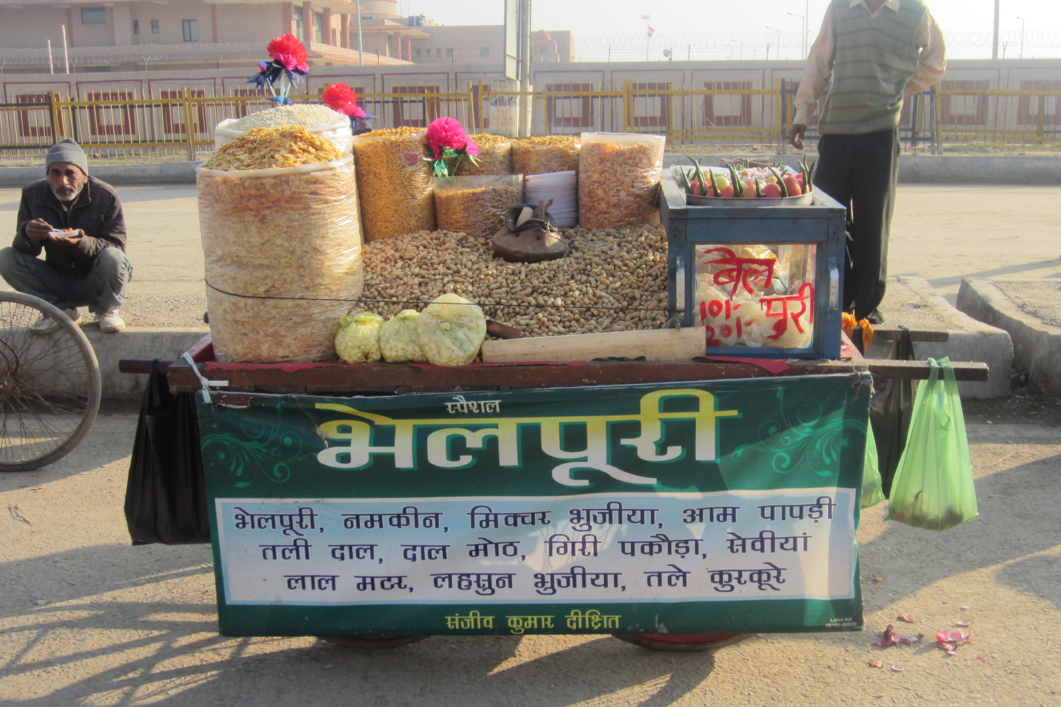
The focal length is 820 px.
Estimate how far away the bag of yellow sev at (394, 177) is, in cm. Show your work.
Edge pixels: (386, 129), (399, 235)
Physical span: about 35.8 cm
Span in the image = sqrt((399 - 386)^2 + (235 - 129)^2) = 107 px
Depth = focal length * physical span / span in the image = 820 * 35.8 / 107 = 274.4 cm
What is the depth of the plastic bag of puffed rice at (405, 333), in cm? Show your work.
Edge pixels: (403, 309), (402, 361)
Physical span: about 14.0 cm
Span in the image = sqrt((403 - 402)^2 + (361 - 309)^2) = 52 px
Depth = focal length * physical span / span in the image = 820 * 14.0 / 52 = 220.8 cm
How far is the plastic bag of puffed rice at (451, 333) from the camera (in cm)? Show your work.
Edge pixels: (450, 292), (450, 365)
Physical span: about 19.6 cm
Span in the image = 365 - 292 = 73 px
Depth = focal length * physical span / span in the image = 820 * 19.6 / 73 = 220.2 cm
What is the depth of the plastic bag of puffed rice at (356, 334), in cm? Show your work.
Edge pixels: (359, 313), (359, 363)
Physical span: about 13.6 cm
Span in the image = 363 - 313 = 50 px
Depth = focal length * physical span / span in the image = 820 * 13.6 / 50 = 223.0 cm
